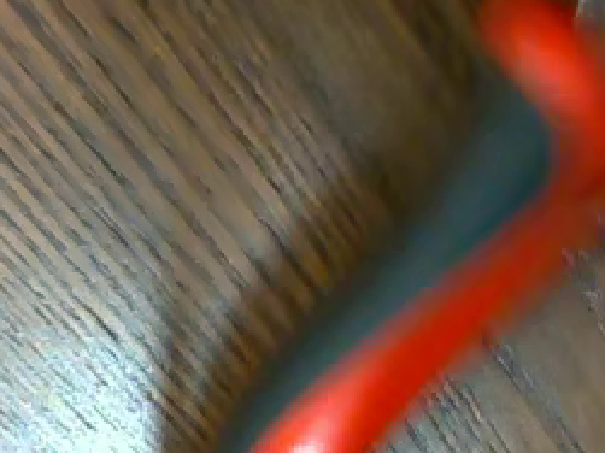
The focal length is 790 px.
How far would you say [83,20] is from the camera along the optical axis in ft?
0.209

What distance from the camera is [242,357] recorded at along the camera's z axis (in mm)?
83

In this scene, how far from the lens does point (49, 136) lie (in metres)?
0.069

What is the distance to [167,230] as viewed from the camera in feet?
0.245

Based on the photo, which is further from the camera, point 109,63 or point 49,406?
point 49,406

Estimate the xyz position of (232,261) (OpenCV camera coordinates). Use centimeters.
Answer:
(-0.7, 0.3, 7.7)

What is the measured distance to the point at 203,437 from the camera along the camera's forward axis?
9.0cm

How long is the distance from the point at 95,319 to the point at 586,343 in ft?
0.168

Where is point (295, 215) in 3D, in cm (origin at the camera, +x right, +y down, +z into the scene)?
(-0.1, -0.1, 7.4)

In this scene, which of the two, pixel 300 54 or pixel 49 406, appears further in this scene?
pixel 49 406

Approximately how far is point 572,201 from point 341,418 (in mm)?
30

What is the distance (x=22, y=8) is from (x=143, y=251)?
2.5 centimetres

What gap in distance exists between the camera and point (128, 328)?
0.266ft

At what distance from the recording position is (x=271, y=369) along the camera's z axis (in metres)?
0.083

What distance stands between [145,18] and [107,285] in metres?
0.028

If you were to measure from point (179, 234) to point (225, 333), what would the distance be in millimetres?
13

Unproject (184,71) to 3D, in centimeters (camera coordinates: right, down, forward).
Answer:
(-1.0, -1.3, 6.6)

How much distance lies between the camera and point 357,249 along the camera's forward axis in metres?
0.076

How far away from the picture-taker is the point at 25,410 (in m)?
0.087
